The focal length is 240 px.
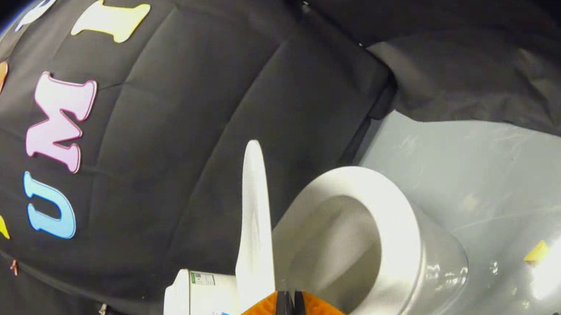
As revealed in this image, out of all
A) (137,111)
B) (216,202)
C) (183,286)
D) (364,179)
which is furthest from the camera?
(216,202)

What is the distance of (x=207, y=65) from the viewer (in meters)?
0.686

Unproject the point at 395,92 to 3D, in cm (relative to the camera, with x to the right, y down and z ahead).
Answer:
(58.8, -41.0, 108.4)

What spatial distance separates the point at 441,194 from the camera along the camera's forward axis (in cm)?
71.2

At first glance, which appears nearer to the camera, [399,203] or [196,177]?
[399,203]

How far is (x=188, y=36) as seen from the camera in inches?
24.41

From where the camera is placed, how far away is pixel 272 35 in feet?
2.354

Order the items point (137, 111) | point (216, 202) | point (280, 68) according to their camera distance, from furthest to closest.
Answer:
point (216, 202) > point (280, 68) > point (137, 111)

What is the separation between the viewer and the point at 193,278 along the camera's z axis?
0.520 meters

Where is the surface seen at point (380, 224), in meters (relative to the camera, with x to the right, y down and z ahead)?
(0.147, 0.109, 0.307)

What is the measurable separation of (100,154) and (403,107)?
1.338 meters

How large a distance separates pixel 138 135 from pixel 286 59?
584mm

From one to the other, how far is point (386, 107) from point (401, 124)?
12.6 cm

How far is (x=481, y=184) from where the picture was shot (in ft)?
1.893

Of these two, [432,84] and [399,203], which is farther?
[432,84]

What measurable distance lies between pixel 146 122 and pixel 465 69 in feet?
3.824

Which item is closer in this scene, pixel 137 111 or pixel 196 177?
pixel 137 111

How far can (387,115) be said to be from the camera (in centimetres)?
115.9

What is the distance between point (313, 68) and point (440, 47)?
0.522m

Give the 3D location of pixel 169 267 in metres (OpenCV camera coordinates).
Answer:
(-0.540, 0.579, 0.910)

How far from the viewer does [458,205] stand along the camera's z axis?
63.1 centimetres

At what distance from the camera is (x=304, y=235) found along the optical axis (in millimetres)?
546

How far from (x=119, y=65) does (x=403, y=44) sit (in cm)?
102.5
